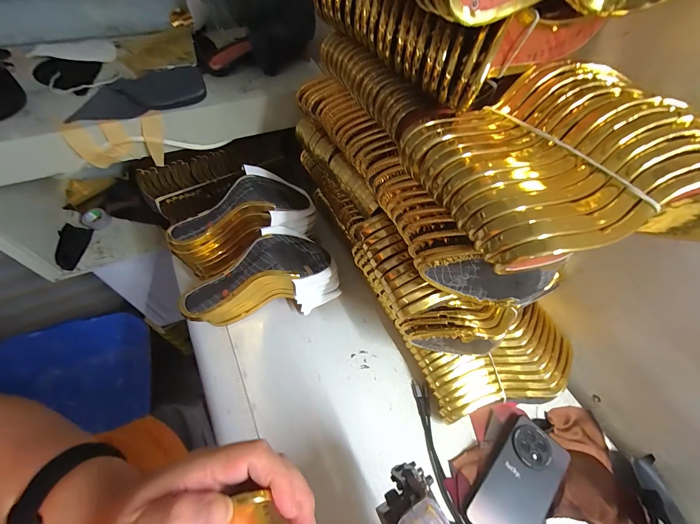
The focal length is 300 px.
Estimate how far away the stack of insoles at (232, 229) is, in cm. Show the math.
Edges: (196, 276), (301, 188)
Physical size ~ 23.0 cm
Size in the image = sqrt((301 - 196)**2 + (276 - 188)**2) = 137 px
Depth = focal length * physical size / size in the image = 300 * 23.0 / 137 = 50.4 cm
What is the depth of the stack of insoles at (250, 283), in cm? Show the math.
Edges: (180, 299), (338, 276)
Physical size ~ 25.4 cm
Size in the image = sqrt((338 - 180)**2 + (299 - 276)**2) = 160 px
Depth = focal length * physical size / size in the image = 300 * 25.4 / 160 = 47.6 cm
